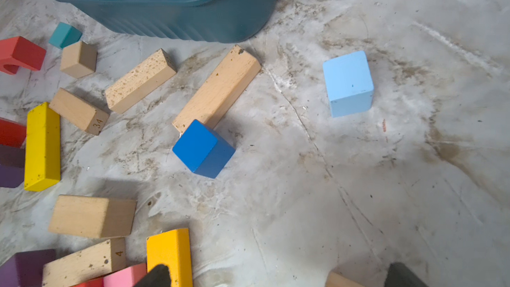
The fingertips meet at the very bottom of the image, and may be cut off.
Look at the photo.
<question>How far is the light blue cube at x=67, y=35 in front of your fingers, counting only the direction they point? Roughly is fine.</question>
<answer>approximately 0.25 meters</answer>
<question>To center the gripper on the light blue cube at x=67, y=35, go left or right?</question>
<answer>left</answer>
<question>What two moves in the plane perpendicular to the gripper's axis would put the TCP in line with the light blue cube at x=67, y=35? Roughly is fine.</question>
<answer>0.27 meters to the left / 0.07 meters up</answer>
